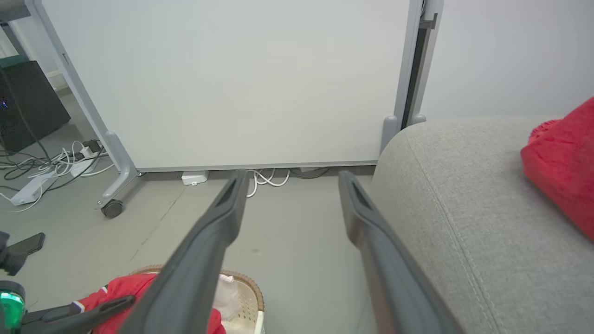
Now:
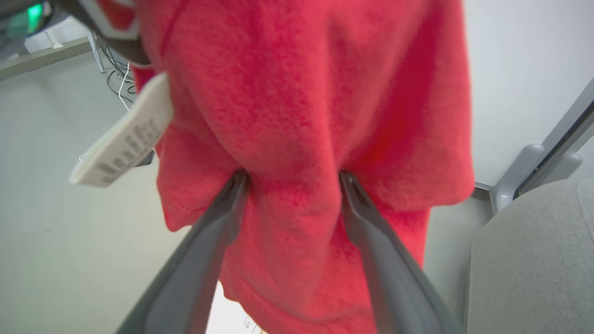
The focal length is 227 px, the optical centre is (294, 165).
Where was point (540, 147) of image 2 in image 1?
[394, 118]
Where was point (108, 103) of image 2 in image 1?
out of view
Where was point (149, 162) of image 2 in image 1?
[40, 247]
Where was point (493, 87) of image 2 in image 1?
[341, 82]
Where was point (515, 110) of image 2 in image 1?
[364, 94]
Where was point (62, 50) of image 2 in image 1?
out of view
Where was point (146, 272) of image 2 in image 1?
out of view
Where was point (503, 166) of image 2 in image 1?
[377, 140]
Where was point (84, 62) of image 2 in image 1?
out of view
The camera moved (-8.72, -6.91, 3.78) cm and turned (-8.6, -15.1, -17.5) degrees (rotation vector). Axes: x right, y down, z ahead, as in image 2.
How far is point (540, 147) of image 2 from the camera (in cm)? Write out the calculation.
In image 1: (394, 118)
Lens distortion: too large to triangulate
Depth by eye ≈ 50.4 cm
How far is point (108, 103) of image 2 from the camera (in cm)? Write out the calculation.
In image 1: out of view, so can't triangulate
Depth by eye ≈ 121.6 cm
